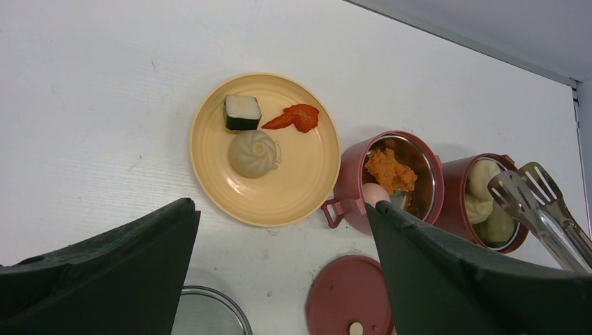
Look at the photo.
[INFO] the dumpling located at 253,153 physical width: 58 millimetres
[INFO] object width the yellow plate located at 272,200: 197 millimetres
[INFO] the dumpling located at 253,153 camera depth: 361 millimetres
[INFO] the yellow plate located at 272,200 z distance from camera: 397 millimetres
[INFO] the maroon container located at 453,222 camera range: 420 millimetres
